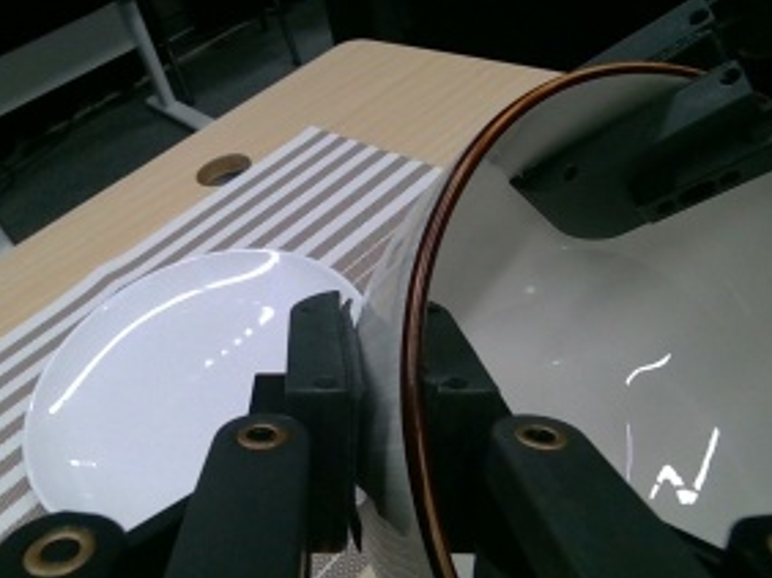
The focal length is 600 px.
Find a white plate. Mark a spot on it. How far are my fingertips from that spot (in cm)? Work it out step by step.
Where the fingertips would meet: at (365, 354), depth ≈ 11.4 cm
White plate: at (146, 376), depth ≈ 35.2 cm
Forward = object depth - fingertip depth = 35.2 - 11.4 = 23.8 cm
Right of the fingertips ≈ -10.9 cm
Down from the fingertips ≈ 2.9 cm
Total distance = √(forward² + right² + down²) = √(23.8² + (-10.9)² + 2.9²) = 26.3 cm
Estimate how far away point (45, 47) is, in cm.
181.5
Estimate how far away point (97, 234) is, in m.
0.49
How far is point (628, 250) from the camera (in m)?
0.14
